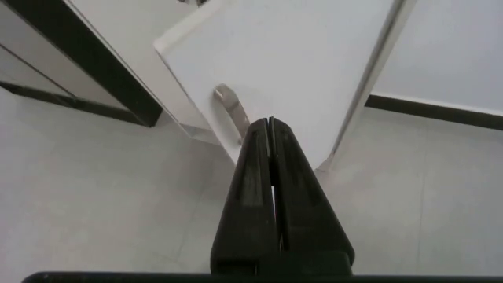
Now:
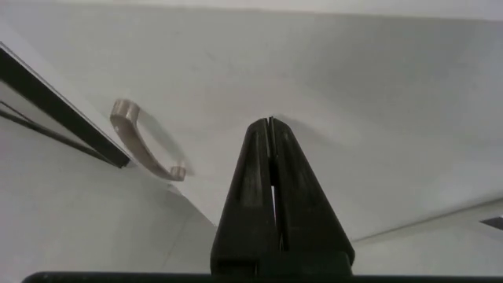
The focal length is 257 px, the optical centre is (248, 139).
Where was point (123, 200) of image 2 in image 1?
[157, 154]
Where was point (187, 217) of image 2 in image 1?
[212, 160]
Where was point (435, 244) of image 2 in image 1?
[434, 154]
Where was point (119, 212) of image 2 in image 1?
[156, 164]
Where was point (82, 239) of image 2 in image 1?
[129, 188]
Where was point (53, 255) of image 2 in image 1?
[109, 203]
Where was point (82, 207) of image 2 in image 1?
[124, 164]
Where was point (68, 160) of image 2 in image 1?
[107, 129]
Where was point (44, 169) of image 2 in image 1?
[88, 139]
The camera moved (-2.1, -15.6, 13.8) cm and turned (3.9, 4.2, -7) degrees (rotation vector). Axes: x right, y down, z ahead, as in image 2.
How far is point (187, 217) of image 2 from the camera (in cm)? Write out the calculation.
Match in image 1: (212, 160)
Lens distortion: small
Corrected for the turn = (212, 160) rotated by (-3.9, -4.2, 7) degrees = (189, 172)
Parallax in y = 172 - 217 = -45 px
Pixels from centre = 172 - 139 = 33 px
Depth = (focal length * move down - pixels from centre * move ahead) / parallax = (257 * (-15.6) - 33 * 13.8) / (-45) = (-4009.2 - 455.4) / (-45) = -4464.6 / (-45) = 99.2 cm
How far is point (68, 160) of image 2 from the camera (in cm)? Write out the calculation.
Match in image 1: (107, 129)
Lens distortion: small
Corrected for the turn = (107, 129) rotated by (-3.9, -4.2, 7) degrees = (83, 127)
Parallax in y = 127 - 160 = -33 px
Pixels from centre = 127 - 139 = -12 px
Depth = (focal length * move down - pixels from centre * move ahead) / parallax = (257 * (-15.6) - (-12) * 13.8) / (-33) = (-4009.2 - (-165.6)) / (-33) = -3843.6 / (-33) = 116.5 cm
